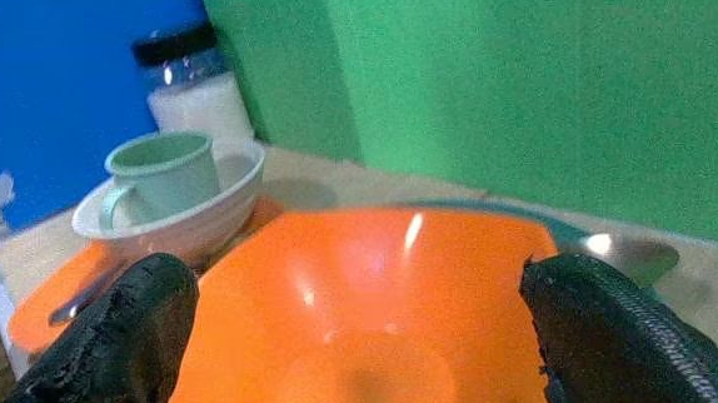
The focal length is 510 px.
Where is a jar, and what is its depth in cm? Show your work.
Pixel: (194, 93)
Edge pixels: (148, 103), (233, 74)
Size in pixels = √((233 - 148)² + (103 - 74)²) = 90 px
Real size ≈ 9.7 cm
Distance from the camera = focal length · real size / size in pixels = 510 · 9.7 / 90 = 55.0 cm
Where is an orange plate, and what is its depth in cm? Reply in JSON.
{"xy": [362, 383], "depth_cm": 23.7}
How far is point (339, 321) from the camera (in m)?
0.265
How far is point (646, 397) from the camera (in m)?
0.065
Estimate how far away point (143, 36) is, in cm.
55.9
